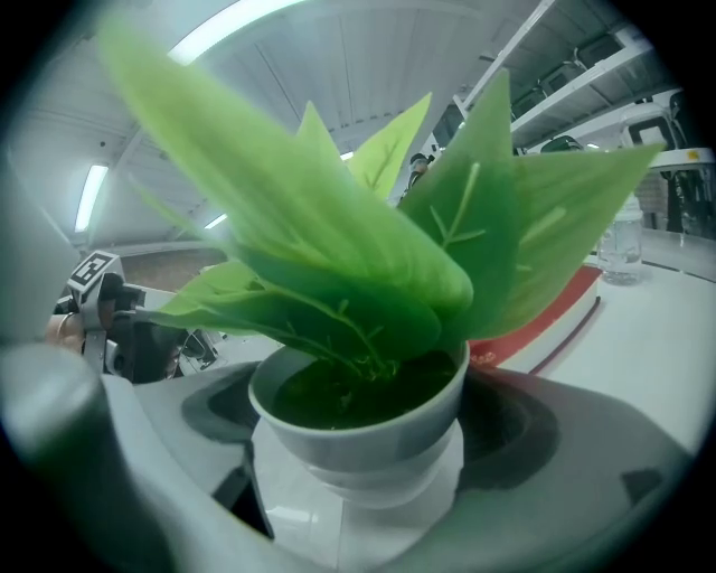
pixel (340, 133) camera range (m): 2.20
